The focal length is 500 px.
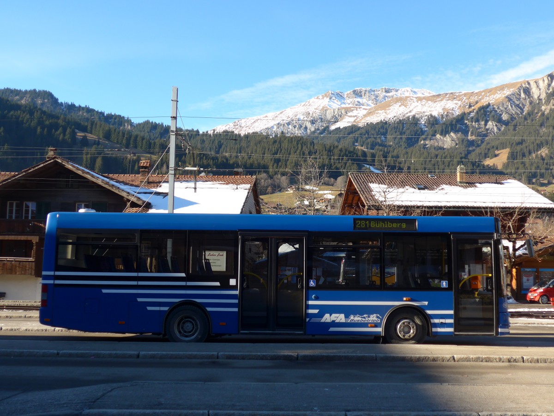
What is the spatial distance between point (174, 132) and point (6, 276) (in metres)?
21.7

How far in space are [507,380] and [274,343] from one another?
18.3 feet

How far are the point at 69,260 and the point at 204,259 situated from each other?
3.19m

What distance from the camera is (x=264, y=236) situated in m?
11.8

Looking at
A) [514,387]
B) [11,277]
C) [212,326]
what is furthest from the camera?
[11,277]

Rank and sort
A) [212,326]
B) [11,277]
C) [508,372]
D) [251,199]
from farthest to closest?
[251,199]
[11,277]
[212,326]
[508,372]

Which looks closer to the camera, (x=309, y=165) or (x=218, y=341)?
(x=218, y=341)

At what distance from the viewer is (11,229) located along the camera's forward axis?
34.5 m

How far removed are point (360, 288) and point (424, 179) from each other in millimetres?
36661

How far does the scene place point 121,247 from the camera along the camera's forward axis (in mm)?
11820

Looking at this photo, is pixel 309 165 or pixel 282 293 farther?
pixel 309 165

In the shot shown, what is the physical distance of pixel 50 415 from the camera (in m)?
5.93

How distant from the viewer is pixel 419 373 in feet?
28.8

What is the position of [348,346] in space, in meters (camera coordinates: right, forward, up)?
(1.55, 10.84, -2.99)

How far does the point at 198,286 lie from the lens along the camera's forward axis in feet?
38.2

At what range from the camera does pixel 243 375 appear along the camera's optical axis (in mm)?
8438

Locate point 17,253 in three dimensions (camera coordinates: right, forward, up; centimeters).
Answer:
(-1868, 3609, -327)

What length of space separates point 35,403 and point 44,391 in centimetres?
62

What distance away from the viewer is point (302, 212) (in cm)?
3900

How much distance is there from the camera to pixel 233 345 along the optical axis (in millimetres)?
10734

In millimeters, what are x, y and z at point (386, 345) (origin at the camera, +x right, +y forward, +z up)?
(2368, 10836, -2977)

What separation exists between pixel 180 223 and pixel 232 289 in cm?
198

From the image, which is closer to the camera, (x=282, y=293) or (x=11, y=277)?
(x=282, y=293)
